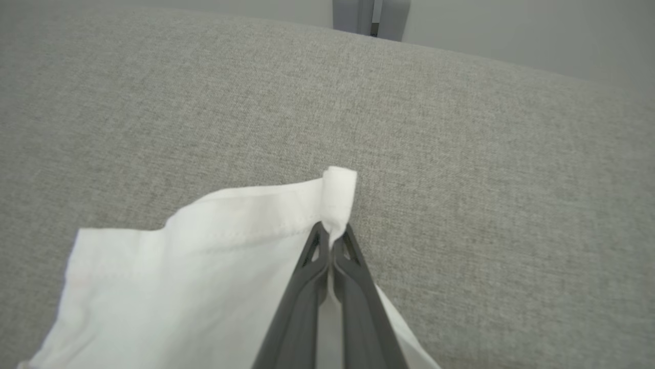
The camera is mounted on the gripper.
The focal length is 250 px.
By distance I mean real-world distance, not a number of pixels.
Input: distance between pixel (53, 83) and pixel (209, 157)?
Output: approx 4.5 in
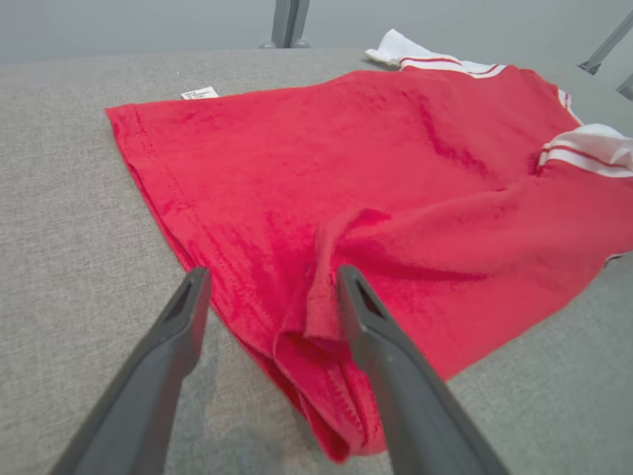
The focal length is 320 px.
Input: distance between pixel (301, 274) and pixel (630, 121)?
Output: approx 20.6 in
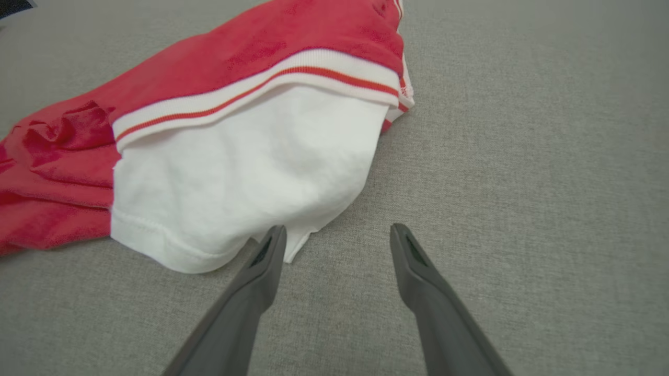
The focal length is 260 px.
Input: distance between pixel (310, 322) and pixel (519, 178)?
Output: approx 5.8 in
